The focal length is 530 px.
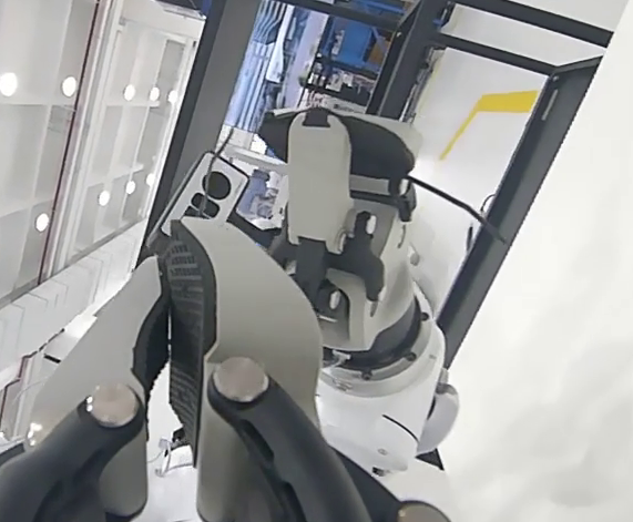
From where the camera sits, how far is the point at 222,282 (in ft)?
0.313

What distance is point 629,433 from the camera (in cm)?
38.1

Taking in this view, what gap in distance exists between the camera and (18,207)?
4268 millimetres

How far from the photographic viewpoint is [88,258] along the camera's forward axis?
5.311 metres

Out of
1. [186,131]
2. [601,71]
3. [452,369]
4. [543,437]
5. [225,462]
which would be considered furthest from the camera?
[186,131]

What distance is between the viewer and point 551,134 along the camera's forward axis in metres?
1.168

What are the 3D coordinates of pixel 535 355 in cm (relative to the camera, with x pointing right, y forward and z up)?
(18.4, 51.9, -8.2)

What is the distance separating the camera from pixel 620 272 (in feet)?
1.453

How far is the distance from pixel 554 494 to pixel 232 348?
0.409 meters

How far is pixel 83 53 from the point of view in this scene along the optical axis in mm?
4370

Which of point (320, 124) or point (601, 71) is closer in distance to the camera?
point (320, 124)

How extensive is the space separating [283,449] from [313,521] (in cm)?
1.0

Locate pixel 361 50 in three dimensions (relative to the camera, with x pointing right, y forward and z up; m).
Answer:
(0.330, 3.976, 1.507)

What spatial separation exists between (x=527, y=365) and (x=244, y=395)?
0.487 metres

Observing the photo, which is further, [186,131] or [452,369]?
[186,131]

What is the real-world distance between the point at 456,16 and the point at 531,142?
305.9cm

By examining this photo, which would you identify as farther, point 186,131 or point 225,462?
point 186,131

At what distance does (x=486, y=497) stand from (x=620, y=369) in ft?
0.593

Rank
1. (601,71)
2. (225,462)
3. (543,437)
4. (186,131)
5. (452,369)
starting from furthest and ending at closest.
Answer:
(186,131)
(452,369)
(601,71)
(543,437)
(225,462)

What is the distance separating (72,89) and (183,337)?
503.8cm

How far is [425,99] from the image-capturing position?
4.155 metres

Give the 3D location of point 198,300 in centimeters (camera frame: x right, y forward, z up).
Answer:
(-2.3, 10.6, -0.9)

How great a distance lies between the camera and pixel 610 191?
0.487m
